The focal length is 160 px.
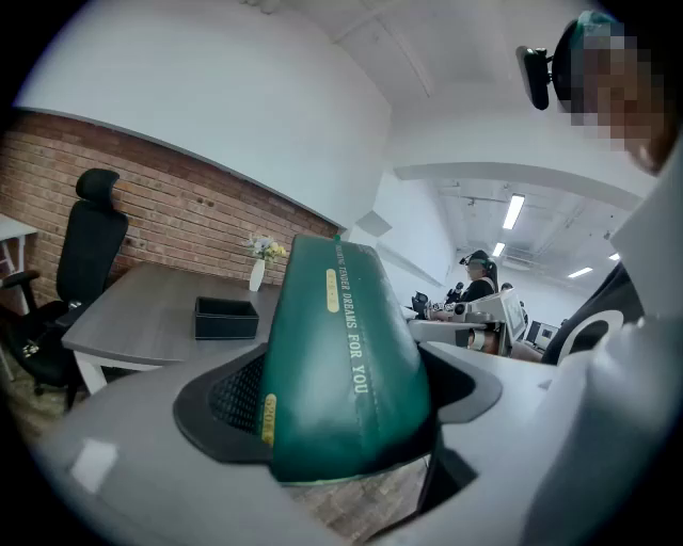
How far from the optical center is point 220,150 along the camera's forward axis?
0.618 m

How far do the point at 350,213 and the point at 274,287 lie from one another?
0.876m

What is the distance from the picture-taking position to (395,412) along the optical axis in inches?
2.44

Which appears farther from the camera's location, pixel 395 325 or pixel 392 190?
pixel 392 190

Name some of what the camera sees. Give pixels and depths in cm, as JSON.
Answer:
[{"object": "packet", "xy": [347, 363], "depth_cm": 7.9}, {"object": "flower vase", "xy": [258, 267], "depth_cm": 90.7}]

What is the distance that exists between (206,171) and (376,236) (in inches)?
57.61

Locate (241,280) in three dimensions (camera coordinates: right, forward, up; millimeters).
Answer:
(-692, 999, -71)

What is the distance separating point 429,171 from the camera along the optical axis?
1.102 meters

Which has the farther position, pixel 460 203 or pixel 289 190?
pixel 460 203

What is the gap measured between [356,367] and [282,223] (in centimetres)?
120.1

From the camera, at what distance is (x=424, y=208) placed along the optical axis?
2308 mm

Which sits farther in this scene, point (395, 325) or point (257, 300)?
point (257, 300)

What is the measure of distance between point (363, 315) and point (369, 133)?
5.882 ft

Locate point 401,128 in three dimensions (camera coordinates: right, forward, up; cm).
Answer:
(61.7, 129.2, 148.6)

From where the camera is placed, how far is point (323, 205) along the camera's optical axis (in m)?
1.162

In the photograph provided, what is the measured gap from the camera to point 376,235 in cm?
156.2

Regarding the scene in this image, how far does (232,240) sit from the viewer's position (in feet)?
2.989

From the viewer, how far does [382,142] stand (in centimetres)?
139.1
